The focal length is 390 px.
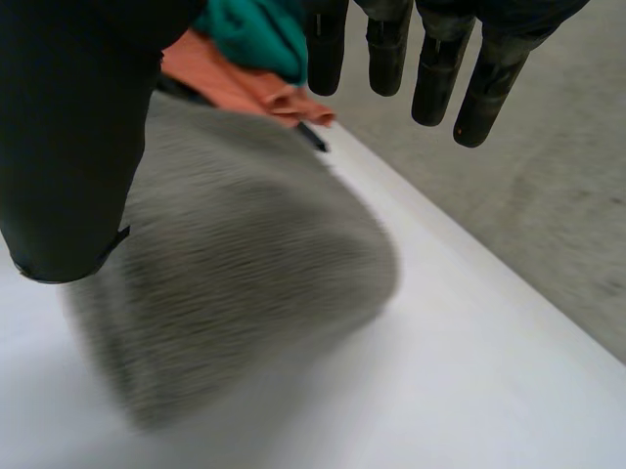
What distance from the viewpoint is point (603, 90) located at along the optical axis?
21.36 inches

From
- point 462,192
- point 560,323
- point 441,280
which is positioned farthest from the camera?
point 462,192

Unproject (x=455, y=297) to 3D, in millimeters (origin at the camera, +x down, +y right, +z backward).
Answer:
(65, 143, -378)

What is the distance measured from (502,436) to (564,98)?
53.3 centimetres

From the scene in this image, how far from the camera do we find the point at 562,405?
0.320 metres

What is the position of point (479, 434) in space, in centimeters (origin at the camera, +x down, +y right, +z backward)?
(12.5, 10.4, -23.4)

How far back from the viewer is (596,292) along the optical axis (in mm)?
550

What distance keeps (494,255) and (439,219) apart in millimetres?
109

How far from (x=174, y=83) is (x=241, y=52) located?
0.135 metres

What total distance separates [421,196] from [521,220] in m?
0.167

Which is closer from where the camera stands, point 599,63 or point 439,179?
point 599,63

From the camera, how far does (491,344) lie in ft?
1.102

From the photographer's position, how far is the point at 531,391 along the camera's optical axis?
310mm

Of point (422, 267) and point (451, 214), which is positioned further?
point (451, 214)

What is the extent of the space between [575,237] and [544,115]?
193mm

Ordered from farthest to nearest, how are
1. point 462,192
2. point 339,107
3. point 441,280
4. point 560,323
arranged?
point 339,107, point 462,192, point 560,323, point 441,280

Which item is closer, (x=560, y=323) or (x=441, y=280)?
(x=441, y=280)

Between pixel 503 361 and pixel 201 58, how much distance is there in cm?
50.3

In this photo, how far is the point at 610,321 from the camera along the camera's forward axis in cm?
54.0

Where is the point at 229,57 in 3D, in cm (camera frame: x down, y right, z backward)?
(-23.7, -10.9, -52.0)

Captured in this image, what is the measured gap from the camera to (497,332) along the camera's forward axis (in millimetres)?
365

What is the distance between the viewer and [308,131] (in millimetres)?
564

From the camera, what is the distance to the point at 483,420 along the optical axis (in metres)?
0.248
